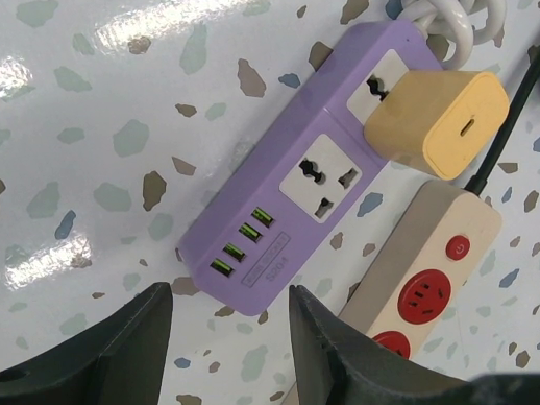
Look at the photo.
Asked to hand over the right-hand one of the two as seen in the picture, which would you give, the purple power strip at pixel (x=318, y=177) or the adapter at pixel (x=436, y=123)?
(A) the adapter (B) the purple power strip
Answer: A
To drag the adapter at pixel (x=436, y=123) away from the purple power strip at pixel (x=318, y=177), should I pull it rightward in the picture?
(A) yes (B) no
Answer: A
